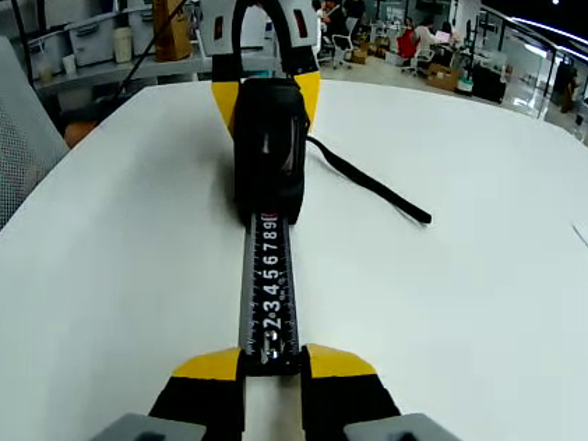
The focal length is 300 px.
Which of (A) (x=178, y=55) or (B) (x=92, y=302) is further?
(A) (x=178, y=55)

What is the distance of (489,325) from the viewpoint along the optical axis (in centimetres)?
14.7

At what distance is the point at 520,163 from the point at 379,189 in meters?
0.29

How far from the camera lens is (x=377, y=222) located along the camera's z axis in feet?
0.71

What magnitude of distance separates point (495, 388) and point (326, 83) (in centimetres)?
54.9

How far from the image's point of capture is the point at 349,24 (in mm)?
3978

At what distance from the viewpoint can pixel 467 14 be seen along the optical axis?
13.342 feet

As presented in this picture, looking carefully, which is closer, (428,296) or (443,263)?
(428,296)

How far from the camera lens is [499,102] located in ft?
13.04

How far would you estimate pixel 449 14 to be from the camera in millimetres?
4426

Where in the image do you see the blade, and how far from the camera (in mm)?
(270, 282), 149 mm

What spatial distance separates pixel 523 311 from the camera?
0.15 meters

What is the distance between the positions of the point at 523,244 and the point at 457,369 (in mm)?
150

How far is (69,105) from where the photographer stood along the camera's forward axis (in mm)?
1408

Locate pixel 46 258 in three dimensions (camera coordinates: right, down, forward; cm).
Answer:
(-17.9, 3.1, 15.8)

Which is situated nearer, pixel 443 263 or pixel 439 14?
pixel 443 263

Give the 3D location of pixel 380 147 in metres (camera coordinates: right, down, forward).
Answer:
(0.099, -0.082, 0.318)

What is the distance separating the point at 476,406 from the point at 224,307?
14.9 cm
